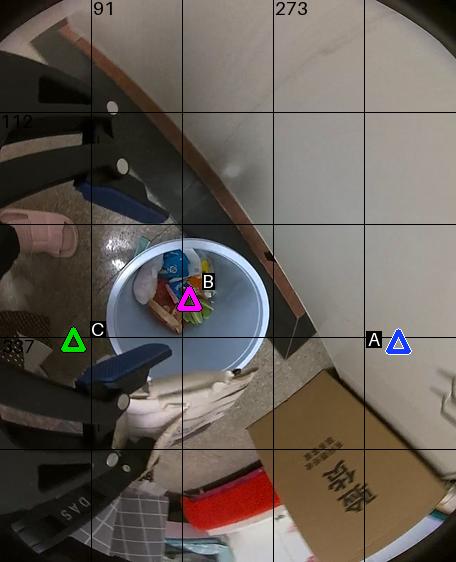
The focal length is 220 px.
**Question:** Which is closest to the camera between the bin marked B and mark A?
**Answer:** mark A

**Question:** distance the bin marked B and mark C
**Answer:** 37.2 centimeters

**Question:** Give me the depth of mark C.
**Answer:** 49.6 centimeters

